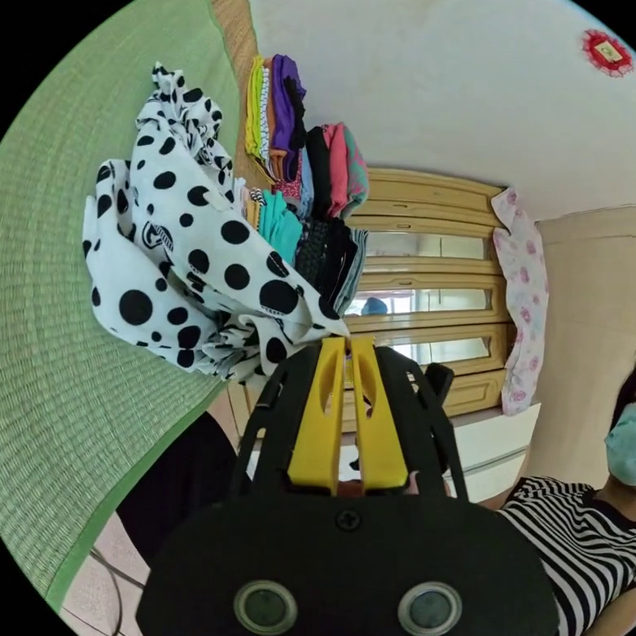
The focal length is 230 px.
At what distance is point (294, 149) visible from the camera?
54.7cm

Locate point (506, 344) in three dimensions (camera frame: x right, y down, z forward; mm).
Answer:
(1406, 156, 1339)

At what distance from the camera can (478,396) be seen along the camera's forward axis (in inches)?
53.81

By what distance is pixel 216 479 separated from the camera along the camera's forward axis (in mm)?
229

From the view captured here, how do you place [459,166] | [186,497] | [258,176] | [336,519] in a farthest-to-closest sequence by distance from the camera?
[459,166], [258,176], [186,497], [336,519]

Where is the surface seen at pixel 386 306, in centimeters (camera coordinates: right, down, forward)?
(41.1, -7.5, 135.5)

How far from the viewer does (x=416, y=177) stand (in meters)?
1.247

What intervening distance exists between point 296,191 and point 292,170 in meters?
0.134

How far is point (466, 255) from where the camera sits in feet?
4.301

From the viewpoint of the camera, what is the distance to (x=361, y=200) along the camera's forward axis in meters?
0.899

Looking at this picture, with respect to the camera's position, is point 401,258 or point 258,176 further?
point 401,258

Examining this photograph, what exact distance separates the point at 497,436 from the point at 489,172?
2041mm

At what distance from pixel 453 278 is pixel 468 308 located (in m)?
0.242

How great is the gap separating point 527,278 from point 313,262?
1.611 meters

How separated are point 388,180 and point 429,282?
69.3cm

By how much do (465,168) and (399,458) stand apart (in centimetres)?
179.3

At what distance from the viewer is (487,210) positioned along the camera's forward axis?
125.6cm

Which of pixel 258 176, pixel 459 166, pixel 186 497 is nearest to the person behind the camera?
pixel 186 497

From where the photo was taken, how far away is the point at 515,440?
1333 mm

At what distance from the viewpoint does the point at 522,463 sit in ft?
4.461

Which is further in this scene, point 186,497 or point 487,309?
point 487,309

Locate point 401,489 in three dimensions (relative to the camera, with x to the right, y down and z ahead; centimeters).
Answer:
(2.4, 5.0, 5.3)

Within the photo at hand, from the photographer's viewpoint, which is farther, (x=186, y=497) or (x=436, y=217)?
(x=436, y=217)
